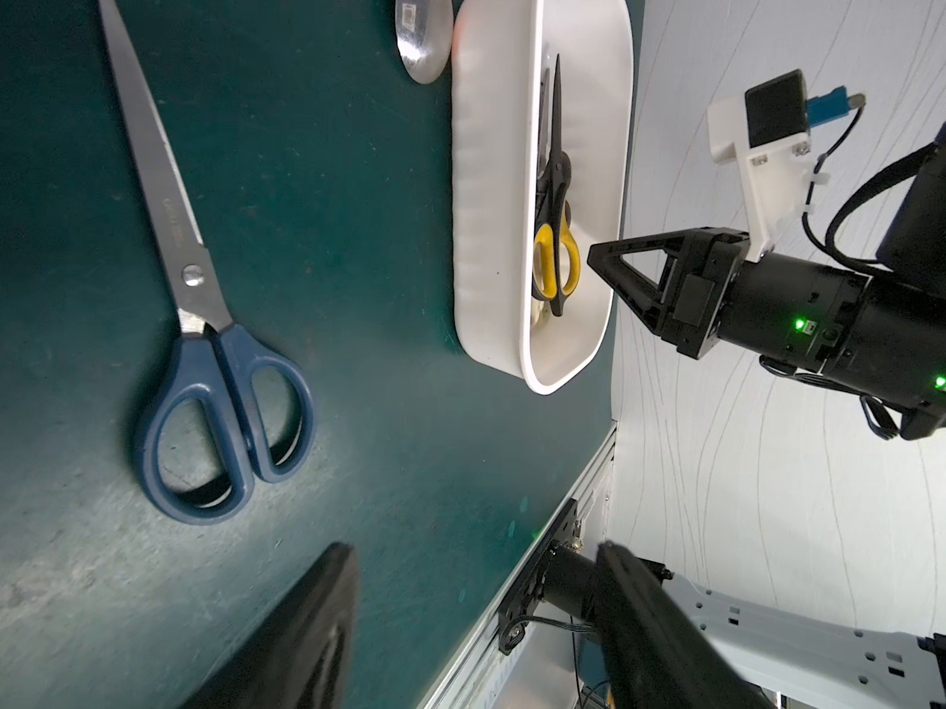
Does the spoon lie on the left-hand or right-hand side of the gripper? Answer in a sentence. -> To bring the tool in line with the spoon, nudge it left.
how far till the fingertips are even with the spoon
Report lengths in centimetres. Round it. Answer in a sentence. -> Ignoring sideways offset, the spoon is ahead of the fingertips along the approach axis by 18 cm.
vertical offset, wrist-cam image, gripper line to the spoon
Report lengths in centimetres. Round it. Answer in a sentence. -> Measured in the wrist cam image, the spoon's vertical distance from the end effector's aim line is 13 cm up.
